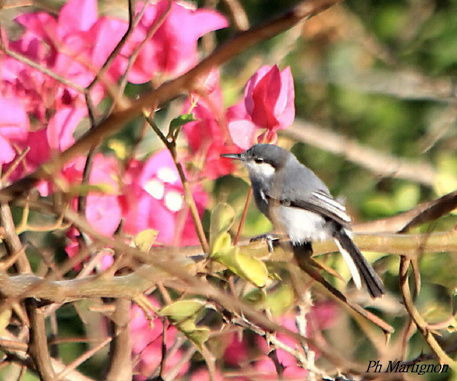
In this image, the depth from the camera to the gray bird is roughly 20 in.
